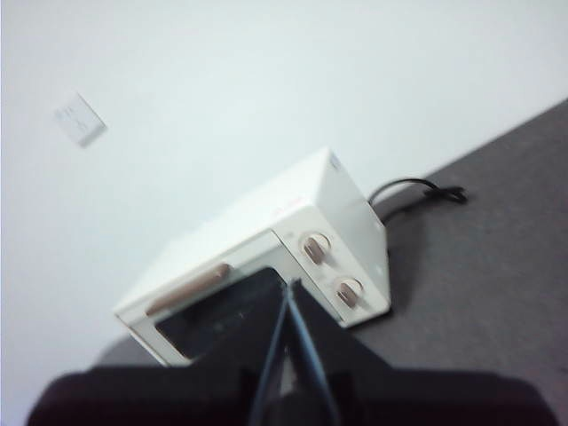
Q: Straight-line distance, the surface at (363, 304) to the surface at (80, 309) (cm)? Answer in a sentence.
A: I get 90 centimeters.
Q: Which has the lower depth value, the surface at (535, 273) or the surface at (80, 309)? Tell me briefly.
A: The surface at (535, 273).
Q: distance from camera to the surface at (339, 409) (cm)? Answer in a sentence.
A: The depth is 6 centimeters.
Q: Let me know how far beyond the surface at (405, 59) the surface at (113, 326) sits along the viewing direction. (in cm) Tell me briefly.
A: 37 centimeters farther.
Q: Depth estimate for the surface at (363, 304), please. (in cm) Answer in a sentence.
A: The surface at (363, 304) sits about 51 centimeters away.
